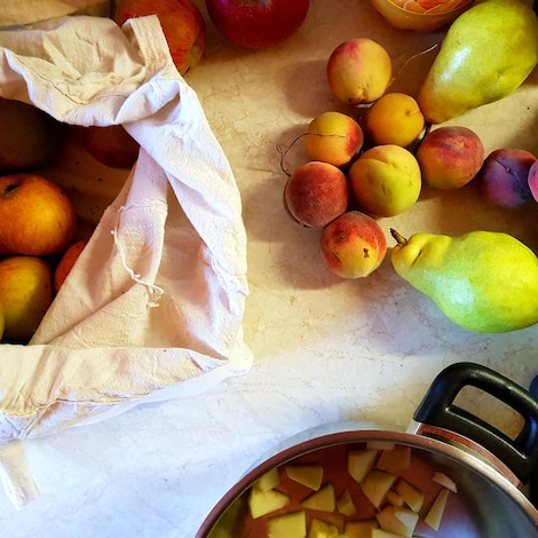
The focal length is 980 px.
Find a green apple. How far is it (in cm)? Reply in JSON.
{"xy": [23, 293], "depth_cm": 62.2}
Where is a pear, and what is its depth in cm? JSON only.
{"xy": [476, 278], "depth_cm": 63.7}
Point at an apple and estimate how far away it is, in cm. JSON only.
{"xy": [22, 216], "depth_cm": 61.9}
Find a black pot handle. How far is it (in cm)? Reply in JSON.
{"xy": [479, 427], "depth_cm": 60.4}
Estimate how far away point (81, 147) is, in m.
0.688
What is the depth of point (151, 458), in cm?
66.5
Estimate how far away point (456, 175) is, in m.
0.669
